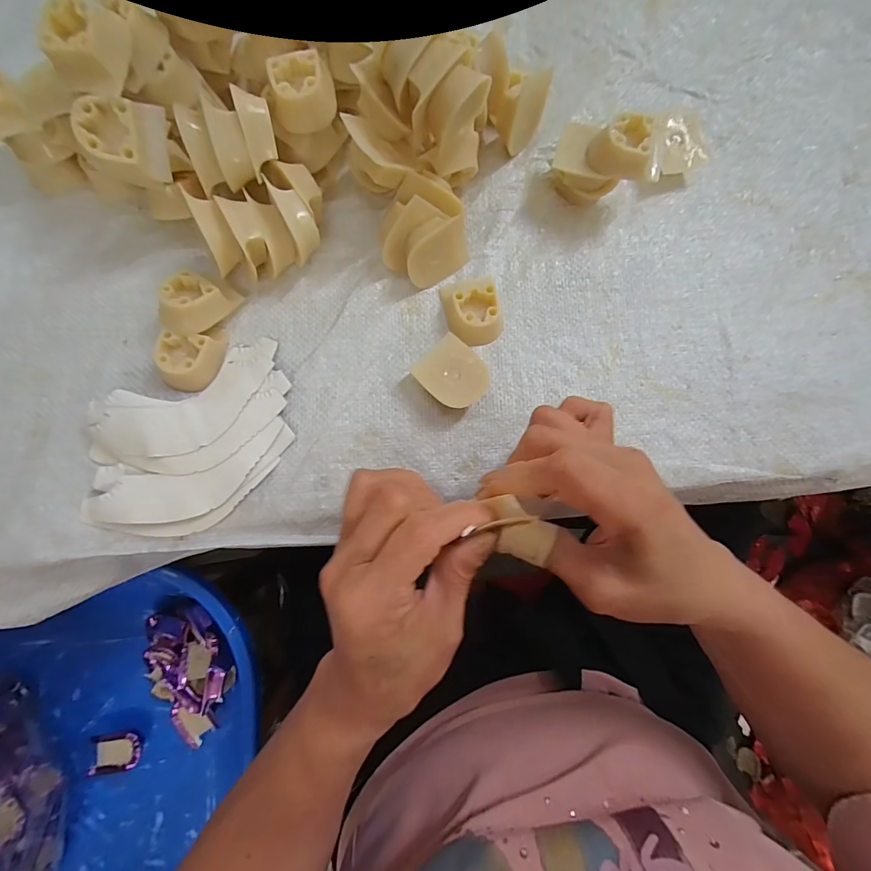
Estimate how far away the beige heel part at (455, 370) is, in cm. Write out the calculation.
Edge pixels: (429, 351), (478, 401)
True size ~ 4.6 cm
Size in pixels = sqrt((478 - 429)**2 + (401 - 351)**2) = 70 px
Focal length ~ 400 px
Depth = focal length * true size / size in pixels = 400 * 4.6 / 70 = 26.3 cm
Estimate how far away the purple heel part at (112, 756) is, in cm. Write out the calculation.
Edge pixels: (88, 774), (138, 734)
True size ~ 7.2 cm
Size in pixels = sqrt((138 - 88)**2 + (774 - 734)**2) = 64 px
Depth = focal length * true size / size in pixels = 400 * 7.2 / 64 = 45.0 cm
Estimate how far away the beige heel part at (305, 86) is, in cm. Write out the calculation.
Edge pixels: (302, 49), (302, 134)
True size ~ 5.1 cm
Size in pixels = 134 - 49 = 85 px
Depth = focal length * true size / size in pixels = 400 * 5.1 / 85 = 24.0 cm
